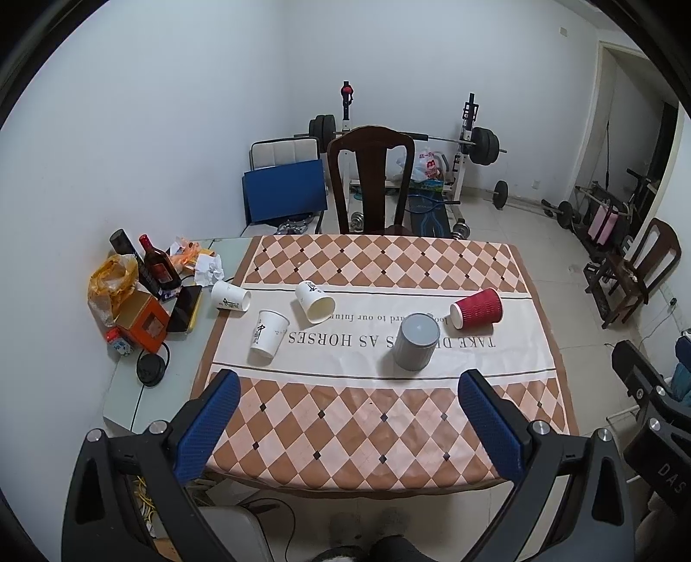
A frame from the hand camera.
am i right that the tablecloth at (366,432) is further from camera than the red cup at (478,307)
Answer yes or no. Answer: no
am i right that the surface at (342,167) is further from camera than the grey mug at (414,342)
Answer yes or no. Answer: yes
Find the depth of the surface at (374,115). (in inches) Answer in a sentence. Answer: From the lens, the surface at (374,115) is about 75.8 inches away.
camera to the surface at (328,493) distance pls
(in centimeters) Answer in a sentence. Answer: The camera sees the surface at (328,493) at a depth of 39.9 centimeters.
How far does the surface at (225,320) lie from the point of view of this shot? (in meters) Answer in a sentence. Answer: Along the camera's viewing axis, the surface at (225,320) is 0.624 meters out.
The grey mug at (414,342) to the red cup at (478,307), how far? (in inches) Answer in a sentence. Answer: distance from the grey mug at (414,342) to the red cup at (478,307) is roughly 7.8 inches
